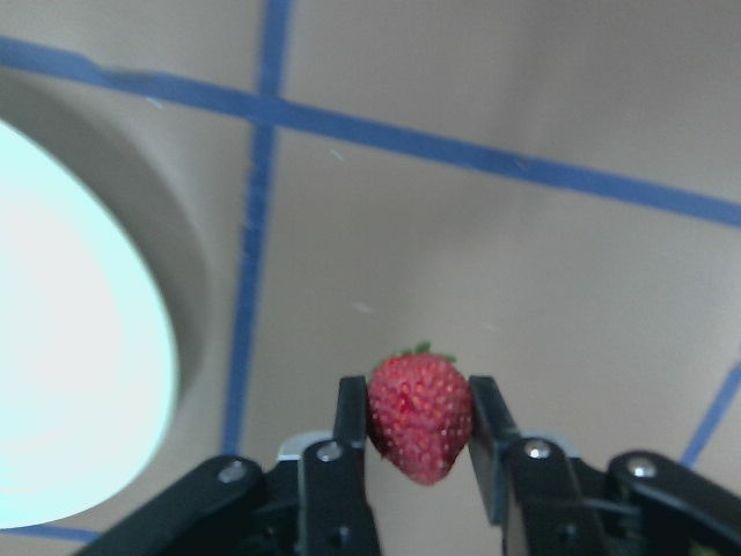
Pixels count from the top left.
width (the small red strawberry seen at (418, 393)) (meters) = 0.030
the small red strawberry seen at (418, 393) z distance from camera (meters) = 0.141
